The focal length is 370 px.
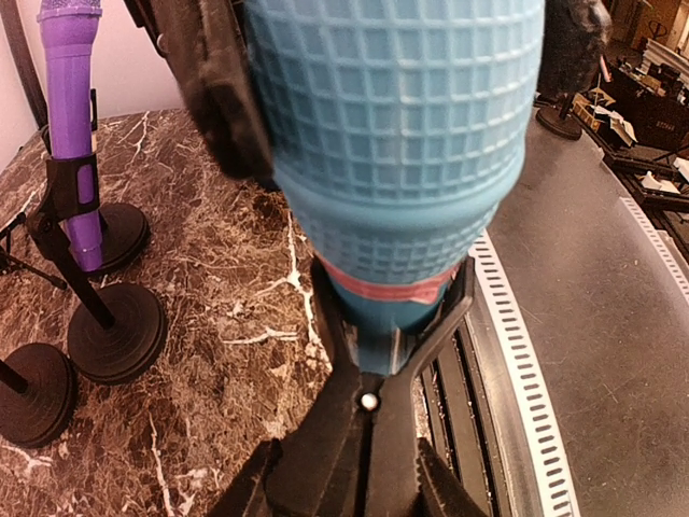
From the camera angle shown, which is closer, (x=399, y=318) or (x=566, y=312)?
(x=399, y=318)

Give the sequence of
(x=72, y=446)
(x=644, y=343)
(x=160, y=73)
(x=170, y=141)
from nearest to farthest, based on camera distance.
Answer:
(x=72, y=446) < (x=644, y=343) < (x=170, y=141) < (x=160, y=73)

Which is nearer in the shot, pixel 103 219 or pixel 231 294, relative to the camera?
pixel 231 294

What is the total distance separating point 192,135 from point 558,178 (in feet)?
2.023

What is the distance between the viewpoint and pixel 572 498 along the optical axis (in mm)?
233

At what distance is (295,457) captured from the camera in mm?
72

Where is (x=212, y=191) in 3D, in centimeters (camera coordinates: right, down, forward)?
(-16.2, -9.1, 46.5)

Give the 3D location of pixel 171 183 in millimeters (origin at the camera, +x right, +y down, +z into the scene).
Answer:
(-228, -106, 474)

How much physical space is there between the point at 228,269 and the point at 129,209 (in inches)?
6.63

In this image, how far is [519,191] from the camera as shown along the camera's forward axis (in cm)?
50.0

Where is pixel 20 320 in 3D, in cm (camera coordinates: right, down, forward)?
(-36.6, 7.0, 31.7)

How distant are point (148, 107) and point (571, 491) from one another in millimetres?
935

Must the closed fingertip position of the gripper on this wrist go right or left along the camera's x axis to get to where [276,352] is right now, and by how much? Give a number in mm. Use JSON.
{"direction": "left", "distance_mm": 56}

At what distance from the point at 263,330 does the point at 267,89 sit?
317mm

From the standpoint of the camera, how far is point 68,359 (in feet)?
0.967

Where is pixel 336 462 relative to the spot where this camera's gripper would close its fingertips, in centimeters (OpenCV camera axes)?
(-0.2, -1.1, -2.1)

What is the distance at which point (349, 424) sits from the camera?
0.080 meters

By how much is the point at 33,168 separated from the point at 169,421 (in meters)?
0.557

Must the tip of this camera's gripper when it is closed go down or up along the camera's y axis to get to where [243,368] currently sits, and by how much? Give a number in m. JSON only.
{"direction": "down", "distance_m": 0.043}

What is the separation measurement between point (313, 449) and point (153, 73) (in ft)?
2.616

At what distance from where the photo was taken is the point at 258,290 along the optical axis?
0.369 m

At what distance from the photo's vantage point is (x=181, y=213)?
1.432 feet

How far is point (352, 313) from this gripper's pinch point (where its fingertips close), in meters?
0.040

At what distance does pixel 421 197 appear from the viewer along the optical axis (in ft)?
0.163

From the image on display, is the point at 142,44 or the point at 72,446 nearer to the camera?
the point at 72,446

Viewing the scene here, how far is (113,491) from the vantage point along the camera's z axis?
22.6cm

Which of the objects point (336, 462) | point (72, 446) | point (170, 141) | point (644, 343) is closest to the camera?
point (336, 462)
